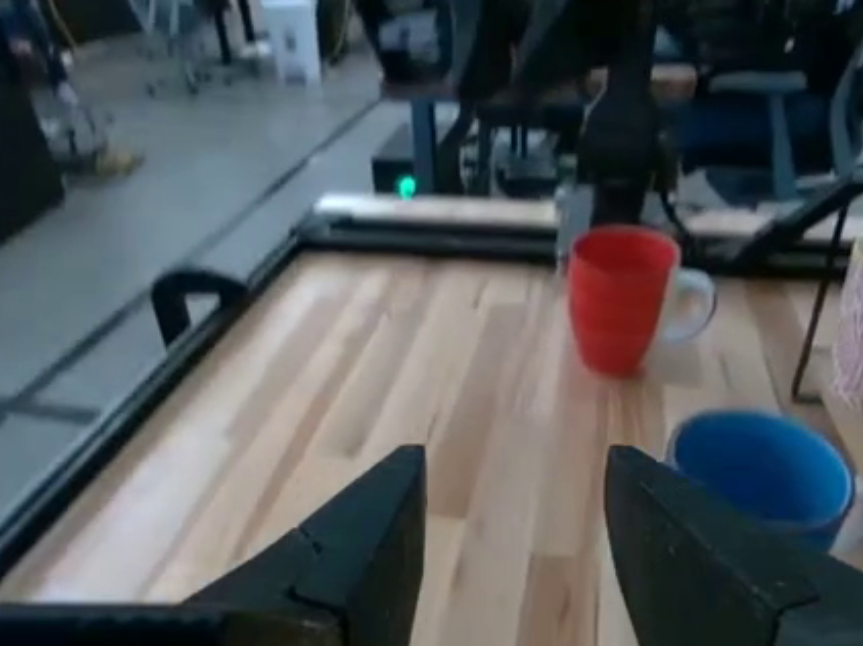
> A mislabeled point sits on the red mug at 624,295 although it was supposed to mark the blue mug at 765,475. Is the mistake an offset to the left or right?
Left.
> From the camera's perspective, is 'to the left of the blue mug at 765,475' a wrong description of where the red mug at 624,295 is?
No.
